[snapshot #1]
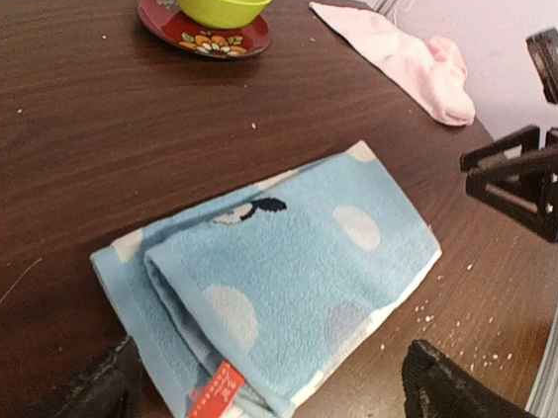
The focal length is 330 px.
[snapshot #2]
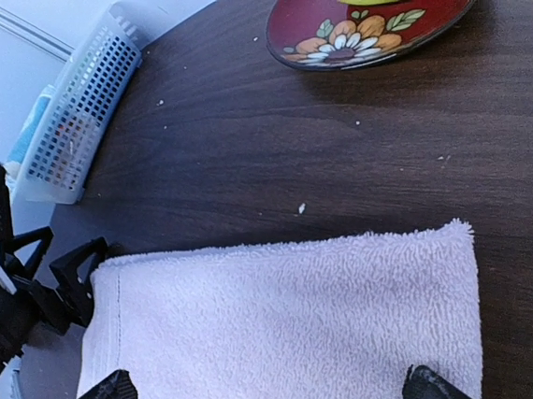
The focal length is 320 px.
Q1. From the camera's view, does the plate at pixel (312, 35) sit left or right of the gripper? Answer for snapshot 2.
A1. right

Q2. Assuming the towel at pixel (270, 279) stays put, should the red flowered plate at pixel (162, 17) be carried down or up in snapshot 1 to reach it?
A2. down

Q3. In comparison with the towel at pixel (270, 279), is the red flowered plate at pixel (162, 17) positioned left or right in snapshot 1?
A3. left

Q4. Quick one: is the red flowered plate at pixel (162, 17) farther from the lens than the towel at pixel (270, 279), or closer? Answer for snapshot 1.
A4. farther

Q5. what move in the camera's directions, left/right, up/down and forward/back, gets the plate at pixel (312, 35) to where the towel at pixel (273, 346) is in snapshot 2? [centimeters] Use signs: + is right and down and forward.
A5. (-2.8, 18.4, -4.6)

